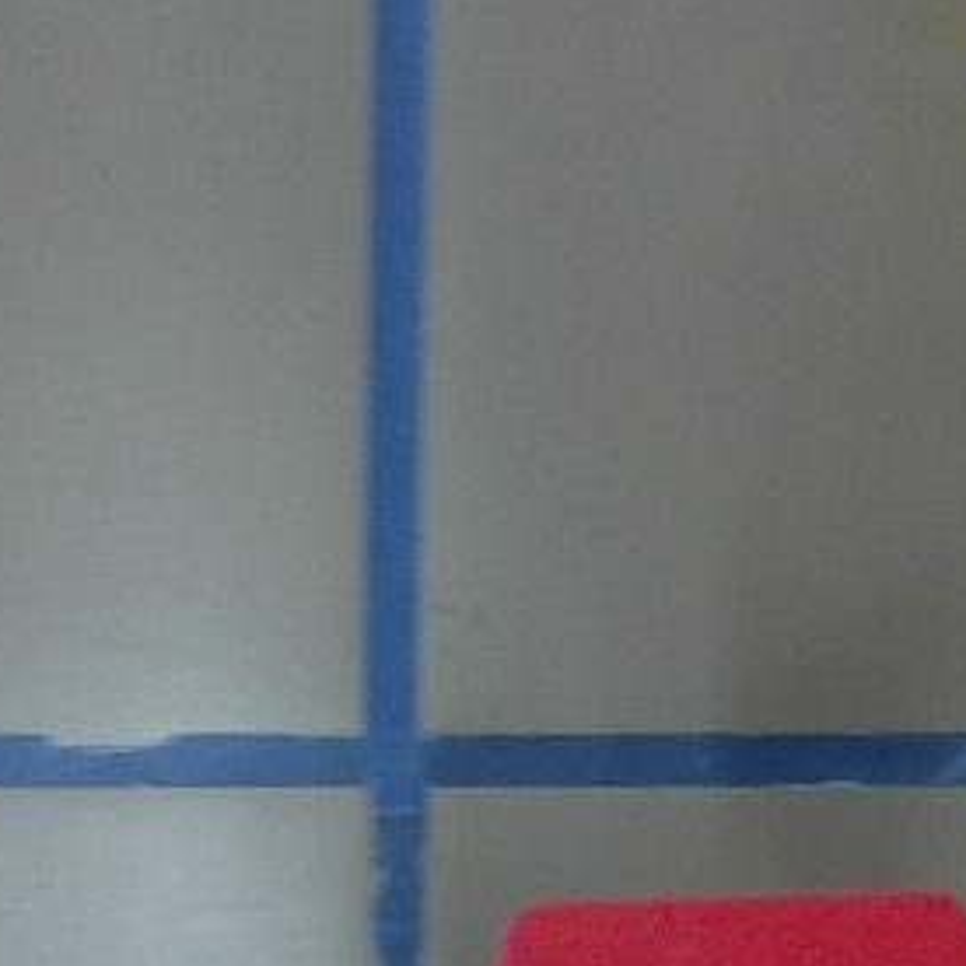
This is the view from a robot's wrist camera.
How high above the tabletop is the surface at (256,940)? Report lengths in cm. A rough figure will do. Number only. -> 0
